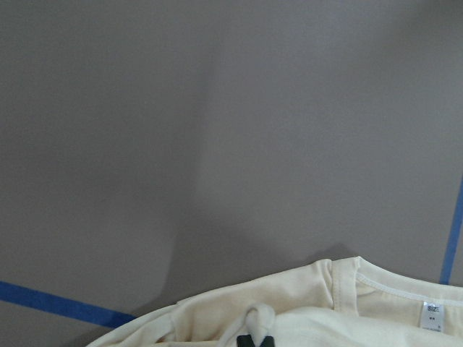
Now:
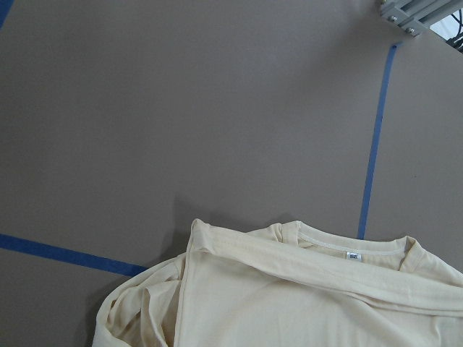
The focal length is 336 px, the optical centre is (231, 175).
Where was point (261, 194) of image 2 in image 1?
[305, 215]
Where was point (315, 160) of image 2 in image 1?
[387, 168]
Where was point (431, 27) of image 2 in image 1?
out of view
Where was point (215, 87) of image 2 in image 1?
[247, 60]
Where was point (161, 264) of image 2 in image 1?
[152, 314]
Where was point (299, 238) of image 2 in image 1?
[357, 281]
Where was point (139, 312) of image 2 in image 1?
out of view
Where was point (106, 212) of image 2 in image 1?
[79, 235]
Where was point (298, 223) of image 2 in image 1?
[357, 259]
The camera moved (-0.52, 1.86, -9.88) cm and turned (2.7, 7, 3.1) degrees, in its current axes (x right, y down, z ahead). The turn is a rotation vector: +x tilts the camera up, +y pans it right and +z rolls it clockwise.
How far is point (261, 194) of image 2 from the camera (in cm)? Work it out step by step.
Same point in image 1: (305, 215)
Lens distortion: small
Without the rotation = (305, 215) rotated by (-2.7, -7, -3.1) degrees = (266, 227)
Shift in y = 227 - 194 = 33 px
Pixels from centre = 227 - 175 = 52 px
Depth = (focal length × move down - pixels from centre × move ahead) / shift = (336 × 1.86 - 52 × (-9.88)) / 33 = (624.96 - (-513.76)) / 33 = 1138.72 / 33 = 34.5 cm
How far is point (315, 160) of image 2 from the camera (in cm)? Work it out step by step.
Same point in image 1: (387, 168)
Lens distortion: small
Without the rotation = (387, 168) rotated by (-2.7, -7, -3.1) degrees = (339, 177)
Shift in x = 339 - 315 = 24 px
Pixels from centre = 339 - 231 = 108 px
Depth = (focal length × move right - pixels from centre × move ahead) / shift = (336 × (-0.52) - 108 × (-9.88)) / 24 = (-174.72 - (-1067.04)) / 24 = 892.32 / 24 = 37.2 cm
